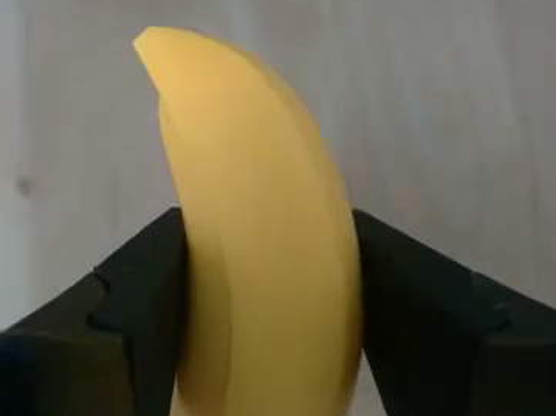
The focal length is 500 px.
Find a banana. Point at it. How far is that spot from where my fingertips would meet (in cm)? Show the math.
Where the fingertips would meet: pixel (272, 236), depth ≈ 11.0 cm
Banana: pixel (253, 221), depth ≈ 7.9 cm
Forward = object depth − fingertip depth = 7.9 − 11.0 = -3.1 cm
Right of the fingertips ≈ -0.6 cm
Down from the fingertips ≈ -0.8 cm
Straight-line distance = √(forward² + right² + down²) = √((-3.1)² + (-0.6)² + (-0.8)²) = 3.3 cm
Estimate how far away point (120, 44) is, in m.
0.155
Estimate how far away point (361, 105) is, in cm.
14.1
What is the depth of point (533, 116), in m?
0.132
